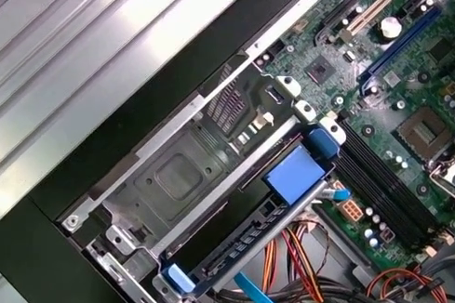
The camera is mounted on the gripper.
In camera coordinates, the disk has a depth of 20.5 cm.
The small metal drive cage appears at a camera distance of 35.1 cm.
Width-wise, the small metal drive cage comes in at 8.6 cm.
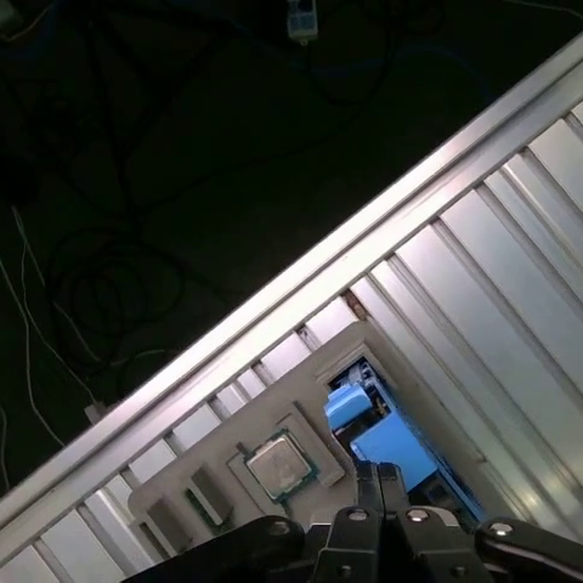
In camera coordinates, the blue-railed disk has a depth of 17.4 cm.
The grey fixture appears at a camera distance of 32.0 cm.
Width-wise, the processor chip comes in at 3.4 cm.
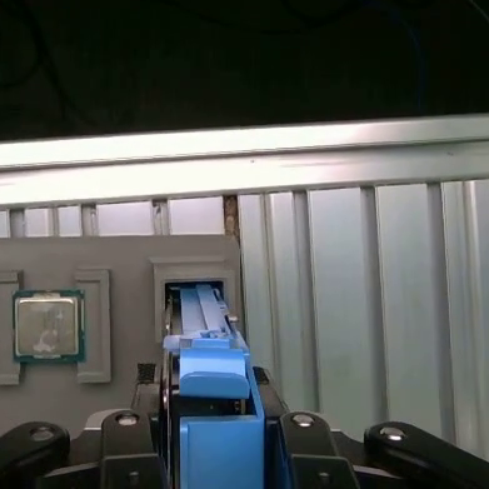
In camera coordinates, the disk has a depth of 12.4 cm.
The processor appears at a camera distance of 25.5 cm.
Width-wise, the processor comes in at 3.7 cm.
